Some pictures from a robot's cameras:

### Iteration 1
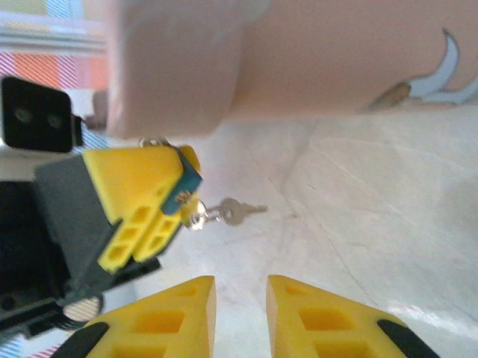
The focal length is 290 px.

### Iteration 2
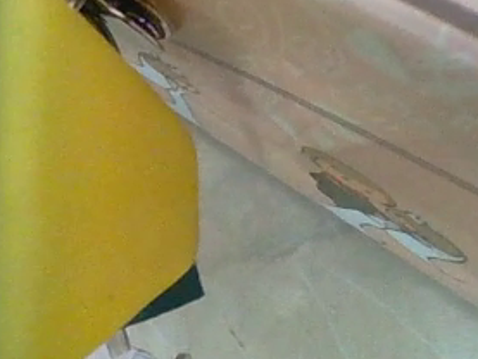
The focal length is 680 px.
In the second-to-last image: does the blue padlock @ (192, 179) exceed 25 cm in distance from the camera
No
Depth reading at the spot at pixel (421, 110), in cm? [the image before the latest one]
10.3
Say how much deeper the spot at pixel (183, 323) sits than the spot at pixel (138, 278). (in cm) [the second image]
8.7
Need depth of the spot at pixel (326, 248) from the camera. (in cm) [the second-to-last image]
15.2
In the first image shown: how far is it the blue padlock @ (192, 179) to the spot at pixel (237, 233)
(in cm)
11.1
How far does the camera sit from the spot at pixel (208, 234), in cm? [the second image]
15.9
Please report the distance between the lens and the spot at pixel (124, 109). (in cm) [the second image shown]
6.5
